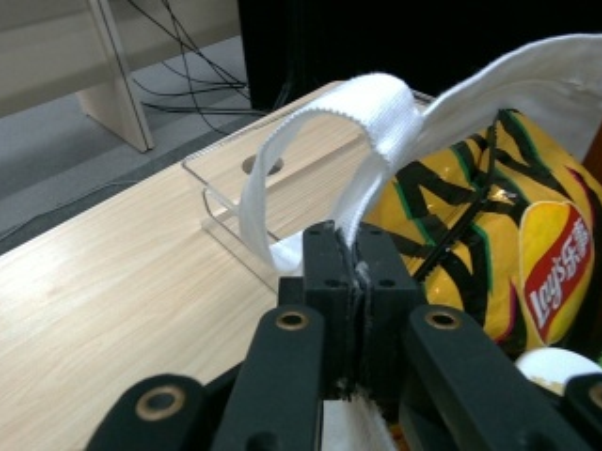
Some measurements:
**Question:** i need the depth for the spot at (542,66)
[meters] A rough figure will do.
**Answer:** 0.20

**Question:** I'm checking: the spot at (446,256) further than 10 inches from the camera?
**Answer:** No.

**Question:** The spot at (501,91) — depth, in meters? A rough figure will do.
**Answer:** 0.20

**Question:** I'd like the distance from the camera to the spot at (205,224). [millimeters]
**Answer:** 414

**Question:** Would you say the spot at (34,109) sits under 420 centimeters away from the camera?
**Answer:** Yes.

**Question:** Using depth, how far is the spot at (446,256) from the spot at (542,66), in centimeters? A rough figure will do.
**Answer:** 12

